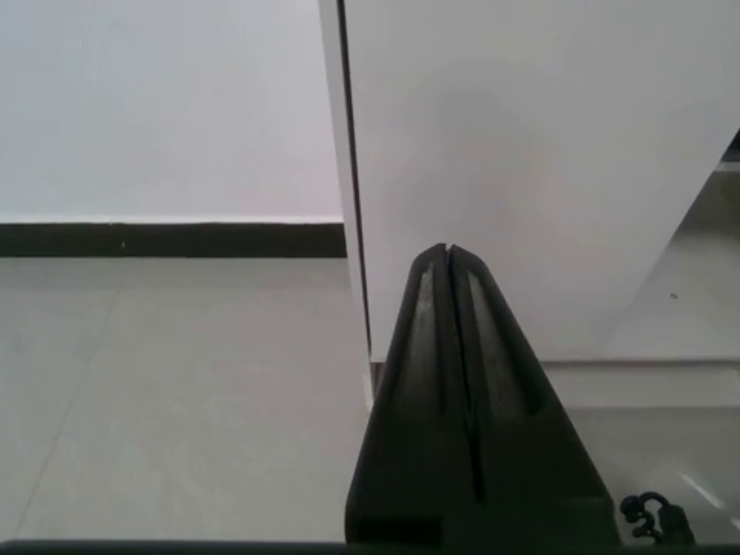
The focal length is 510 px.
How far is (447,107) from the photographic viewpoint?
318 millimetres

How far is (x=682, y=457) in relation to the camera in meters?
0.631

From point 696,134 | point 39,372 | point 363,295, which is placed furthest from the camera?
point 39,372

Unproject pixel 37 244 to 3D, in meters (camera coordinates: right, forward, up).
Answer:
(-0.542, 0.848, 0.054)

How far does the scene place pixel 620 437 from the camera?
0.654 m

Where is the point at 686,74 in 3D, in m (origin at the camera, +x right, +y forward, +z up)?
(0.196, 0.293, 0.126)

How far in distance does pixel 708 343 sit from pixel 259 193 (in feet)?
2.105

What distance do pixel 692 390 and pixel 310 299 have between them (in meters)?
0.579

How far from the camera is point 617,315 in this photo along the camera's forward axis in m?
0.492

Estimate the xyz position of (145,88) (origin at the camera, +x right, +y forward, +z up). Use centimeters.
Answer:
(-28.3, 65.0, 23.9)

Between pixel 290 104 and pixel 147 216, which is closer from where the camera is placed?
pixel 290 104

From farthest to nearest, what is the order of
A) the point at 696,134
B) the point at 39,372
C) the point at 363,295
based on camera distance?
the point at 39,372 → the point at 363,295 → the point at 696,134

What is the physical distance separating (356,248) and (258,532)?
38.8 centimetres

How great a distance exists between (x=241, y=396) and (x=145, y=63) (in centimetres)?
44.7

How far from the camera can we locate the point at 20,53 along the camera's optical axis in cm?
62.5

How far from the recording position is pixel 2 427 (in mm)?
708

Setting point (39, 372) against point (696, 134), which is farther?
point (39, 372)

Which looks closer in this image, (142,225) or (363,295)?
(363,295)

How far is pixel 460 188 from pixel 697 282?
43.2 centimetres

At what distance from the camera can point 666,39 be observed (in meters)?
0.278

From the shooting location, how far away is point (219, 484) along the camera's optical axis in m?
0.642

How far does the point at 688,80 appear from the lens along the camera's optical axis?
0.296m

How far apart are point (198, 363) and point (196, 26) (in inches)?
17.57
